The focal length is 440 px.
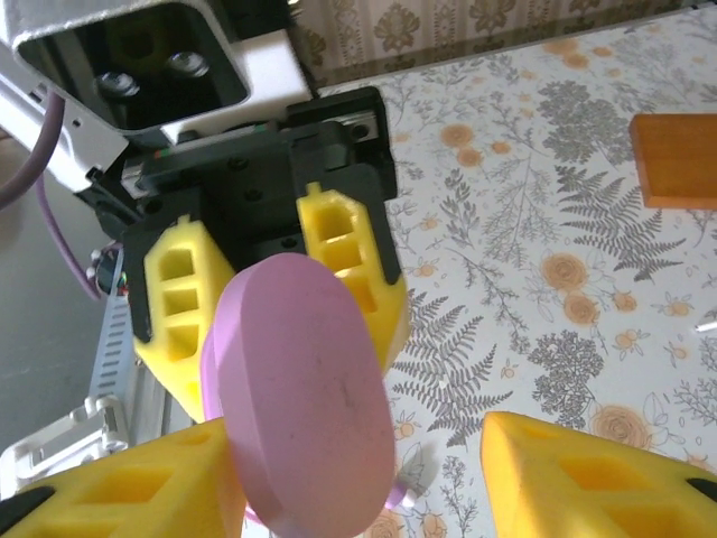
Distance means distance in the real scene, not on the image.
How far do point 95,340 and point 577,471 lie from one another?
19.74 inches

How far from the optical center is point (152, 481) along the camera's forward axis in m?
0.071

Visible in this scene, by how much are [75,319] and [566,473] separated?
537 millimetres

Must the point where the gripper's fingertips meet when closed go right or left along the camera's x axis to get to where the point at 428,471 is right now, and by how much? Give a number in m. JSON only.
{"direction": "right", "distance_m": 0.052}

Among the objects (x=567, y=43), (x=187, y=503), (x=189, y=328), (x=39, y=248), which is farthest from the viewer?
(x=567, y=43)

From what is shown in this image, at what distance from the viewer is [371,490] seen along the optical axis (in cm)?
8.8

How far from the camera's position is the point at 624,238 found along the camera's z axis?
1.397ft

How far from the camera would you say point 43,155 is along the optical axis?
0.185 metres

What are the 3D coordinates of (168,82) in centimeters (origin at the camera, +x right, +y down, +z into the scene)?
(-4.7, -4.5, 10.5)

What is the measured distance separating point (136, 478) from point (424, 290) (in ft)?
1.221

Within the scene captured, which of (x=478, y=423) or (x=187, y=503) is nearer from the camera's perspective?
(x=187, y=503)

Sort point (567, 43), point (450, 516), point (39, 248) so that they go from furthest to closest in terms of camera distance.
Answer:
point (567, 43) → point (39, 248) → point (450, 516)

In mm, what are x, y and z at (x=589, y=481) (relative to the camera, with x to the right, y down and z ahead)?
(38, 35, 72)

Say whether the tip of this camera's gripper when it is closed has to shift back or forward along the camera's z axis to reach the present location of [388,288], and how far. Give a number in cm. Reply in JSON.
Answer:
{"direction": "forward", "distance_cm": 3.2}

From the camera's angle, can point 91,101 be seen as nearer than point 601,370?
Yes

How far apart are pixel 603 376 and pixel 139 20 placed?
394 mm

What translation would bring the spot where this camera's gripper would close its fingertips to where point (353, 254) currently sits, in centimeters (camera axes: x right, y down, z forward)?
(-0.4, -4.0, 3.6)

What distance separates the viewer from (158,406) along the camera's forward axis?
40.7cm

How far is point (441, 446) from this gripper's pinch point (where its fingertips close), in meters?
0.288

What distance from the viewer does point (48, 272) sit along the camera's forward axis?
51.6 cm

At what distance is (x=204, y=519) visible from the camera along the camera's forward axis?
0.068 meters

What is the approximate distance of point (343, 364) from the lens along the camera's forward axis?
9.3cm

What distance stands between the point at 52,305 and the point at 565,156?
60.5 centimetres

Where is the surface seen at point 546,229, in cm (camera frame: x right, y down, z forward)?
(18.8, -4.0, 44.5)

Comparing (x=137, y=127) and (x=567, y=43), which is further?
(x=567, y=43)

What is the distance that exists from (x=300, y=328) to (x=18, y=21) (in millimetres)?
83

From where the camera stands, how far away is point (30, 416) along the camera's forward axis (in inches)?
16.62
